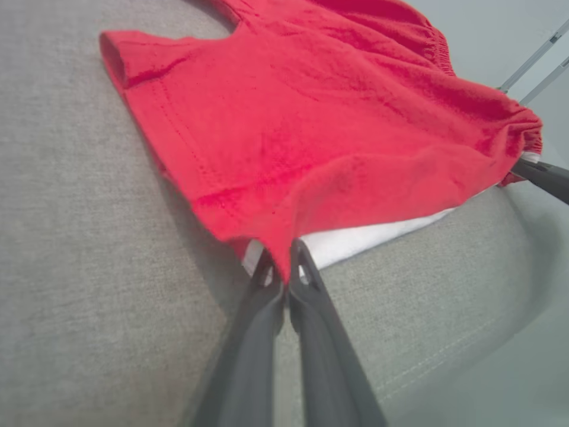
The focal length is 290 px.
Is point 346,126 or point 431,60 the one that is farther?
point 431,60

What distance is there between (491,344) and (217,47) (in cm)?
25.5

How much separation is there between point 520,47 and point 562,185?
1319mm

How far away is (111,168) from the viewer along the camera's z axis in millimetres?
120

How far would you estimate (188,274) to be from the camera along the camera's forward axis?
0.385 feet

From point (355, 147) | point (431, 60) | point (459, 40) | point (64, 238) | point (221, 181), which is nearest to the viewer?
point (64, 238)

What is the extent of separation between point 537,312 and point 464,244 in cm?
9.6

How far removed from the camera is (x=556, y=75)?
114.5cm

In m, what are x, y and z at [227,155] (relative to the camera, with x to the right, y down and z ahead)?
(-0.027, -0.028, 0.140)

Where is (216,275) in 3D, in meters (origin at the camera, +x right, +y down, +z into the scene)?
(-0.029, 0.026, 0.122)

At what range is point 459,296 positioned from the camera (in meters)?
0.19

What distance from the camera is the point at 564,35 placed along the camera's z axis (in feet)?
3.62

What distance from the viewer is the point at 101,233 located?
0.11 metres

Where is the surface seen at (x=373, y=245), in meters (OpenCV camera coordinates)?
(0.051, 0.019, 0.168)

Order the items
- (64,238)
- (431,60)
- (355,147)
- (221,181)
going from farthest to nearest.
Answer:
1. (431,60)
2. (355,147)
3. (221,181)
4. (64,238)

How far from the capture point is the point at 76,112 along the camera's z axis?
0.12 metres

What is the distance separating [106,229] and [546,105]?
1673mm

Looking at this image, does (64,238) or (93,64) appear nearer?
(64,238)

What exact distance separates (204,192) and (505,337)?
0.733ft

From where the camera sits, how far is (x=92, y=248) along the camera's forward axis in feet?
0.34

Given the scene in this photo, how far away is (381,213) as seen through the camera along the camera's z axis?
16.9cm

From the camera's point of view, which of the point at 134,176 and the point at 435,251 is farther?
the point at 435,251

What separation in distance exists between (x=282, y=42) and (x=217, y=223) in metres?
0.14
